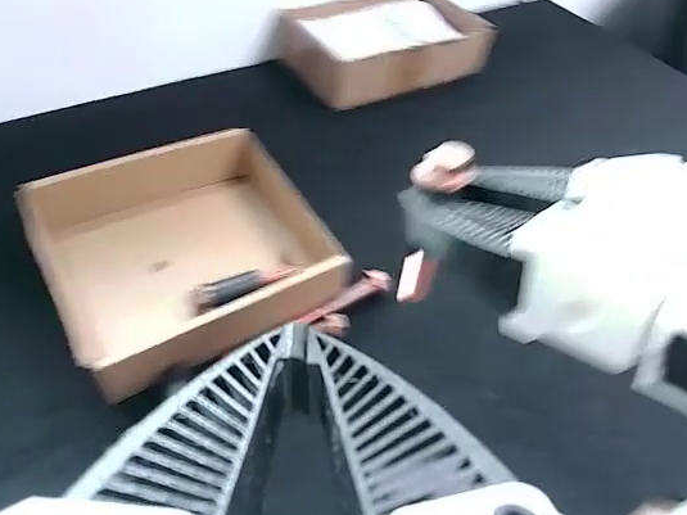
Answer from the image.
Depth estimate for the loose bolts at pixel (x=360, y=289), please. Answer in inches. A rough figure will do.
15 in
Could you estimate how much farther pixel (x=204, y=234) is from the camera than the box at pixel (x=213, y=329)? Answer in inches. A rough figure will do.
3 in
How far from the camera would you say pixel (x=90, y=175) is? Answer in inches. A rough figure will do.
15 in
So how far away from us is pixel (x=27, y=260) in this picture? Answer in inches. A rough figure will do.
15 in
